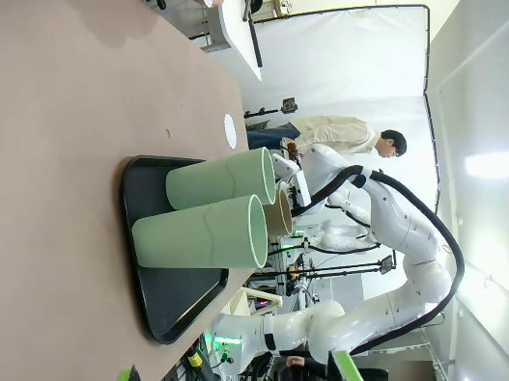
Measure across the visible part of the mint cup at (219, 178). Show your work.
True size ≈ 15.8 cm
Edge pixels: (166, 182), (273, 175)
Size in the image = √((273 − 166)² + (182 − 175)²) = 107 px
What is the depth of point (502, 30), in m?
2.092
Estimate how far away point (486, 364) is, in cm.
288.2
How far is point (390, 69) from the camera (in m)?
3.242
